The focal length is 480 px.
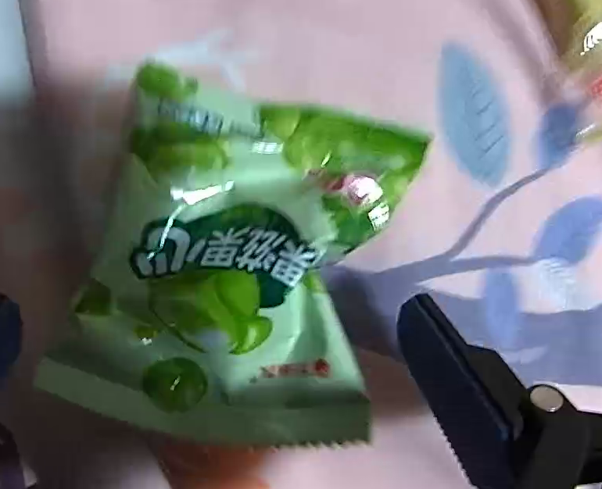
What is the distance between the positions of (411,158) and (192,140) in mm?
59

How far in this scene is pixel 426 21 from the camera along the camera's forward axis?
0.471ft

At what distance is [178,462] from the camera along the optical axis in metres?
0.138

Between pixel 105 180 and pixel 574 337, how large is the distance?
0.535 ft

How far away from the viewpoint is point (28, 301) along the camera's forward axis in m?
0.144

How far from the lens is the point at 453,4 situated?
0.143 meters

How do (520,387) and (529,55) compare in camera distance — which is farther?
(529,55)

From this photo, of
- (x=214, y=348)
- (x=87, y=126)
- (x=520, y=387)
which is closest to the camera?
(x=520, y=387)

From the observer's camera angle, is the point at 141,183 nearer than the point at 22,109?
Yes

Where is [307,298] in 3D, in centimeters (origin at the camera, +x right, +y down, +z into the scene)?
(0.2, 1.3, 11.6)

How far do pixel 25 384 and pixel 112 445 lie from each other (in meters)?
0.038

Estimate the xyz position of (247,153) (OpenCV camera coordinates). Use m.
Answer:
(-0.014, -0.024, 0.123)

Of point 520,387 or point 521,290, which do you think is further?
point 521,290

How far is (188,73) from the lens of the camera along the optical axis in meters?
0.142

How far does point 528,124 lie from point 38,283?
0.172m

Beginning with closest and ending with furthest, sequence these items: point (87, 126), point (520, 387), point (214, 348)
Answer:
1. point (520, 387)
2. point (214, 348)
3. point (87, 126)

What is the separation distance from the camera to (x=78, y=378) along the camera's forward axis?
0.371ft

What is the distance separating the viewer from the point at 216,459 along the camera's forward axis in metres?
0.141

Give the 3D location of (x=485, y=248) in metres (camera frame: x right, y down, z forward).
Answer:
(0.059, 0.003, 0.146)

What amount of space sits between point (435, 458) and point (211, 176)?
113 millimetres

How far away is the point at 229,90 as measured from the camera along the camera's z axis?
5.63 inches

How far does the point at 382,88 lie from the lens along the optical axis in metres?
0.145

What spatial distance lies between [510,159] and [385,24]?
0.197 ft
